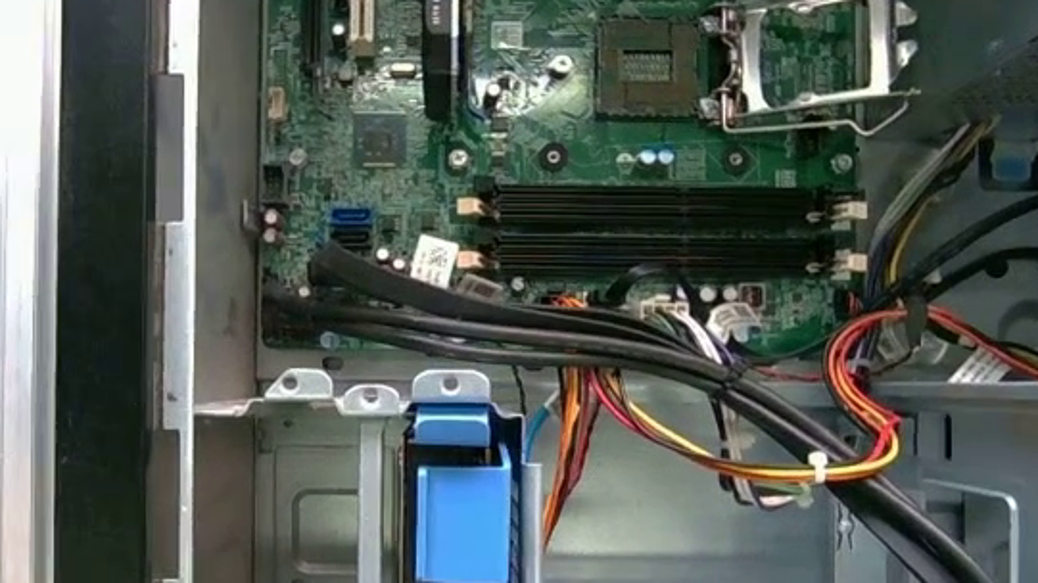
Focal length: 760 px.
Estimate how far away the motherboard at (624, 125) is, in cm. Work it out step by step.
Actual size ≈ 24.6 cm
Endpoints: (262, 111), (856, 134)
Size in the image = √((856 − 262)² + (134 − 111)²) = 594 px
Distance = focal length × actual size / size in the image = 760 × 24.6 / 594 = 31.5 cm
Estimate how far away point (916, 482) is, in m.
0.27
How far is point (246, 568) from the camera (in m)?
0.31
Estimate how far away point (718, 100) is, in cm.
31.0
